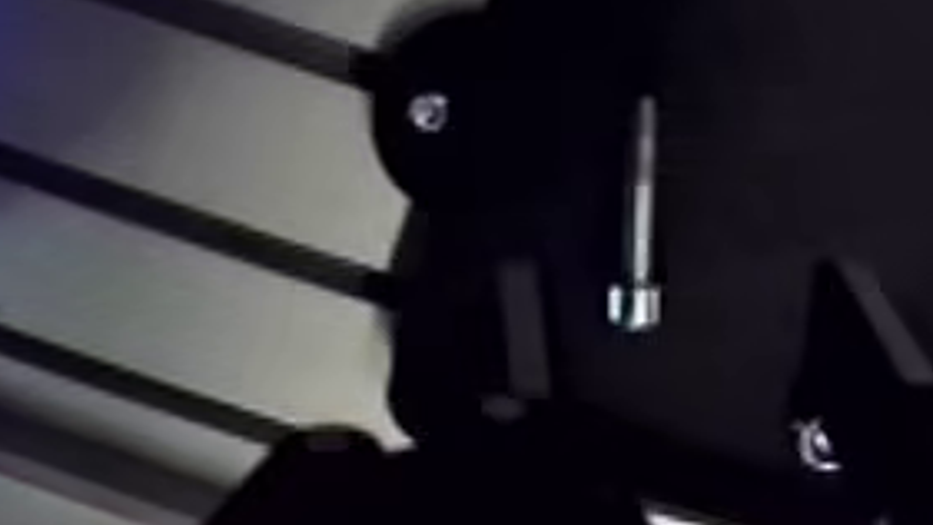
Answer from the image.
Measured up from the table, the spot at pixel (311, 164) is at 0.0 centimeters.
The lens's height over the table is 25.5 centimeters.
